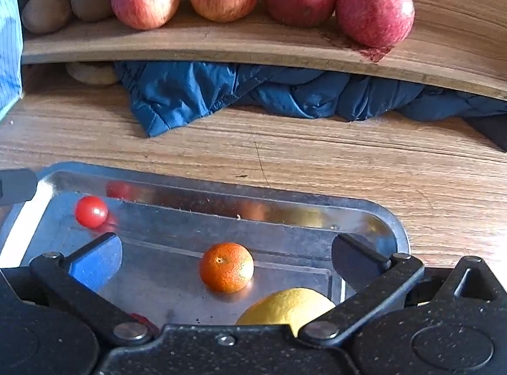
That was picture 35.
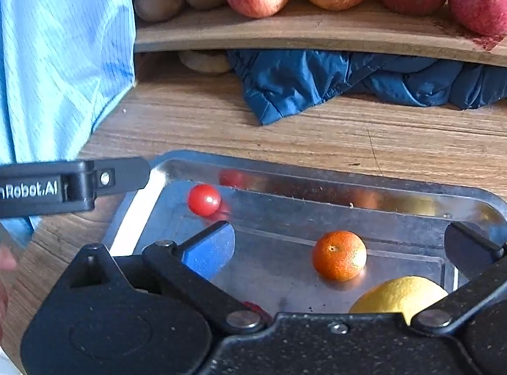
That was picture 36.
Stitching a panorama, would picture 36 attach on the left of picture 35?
Yes

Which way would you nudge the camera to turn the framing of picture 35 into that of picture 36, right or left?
Left

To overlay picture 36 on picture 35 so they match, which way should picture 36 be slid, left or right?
Left

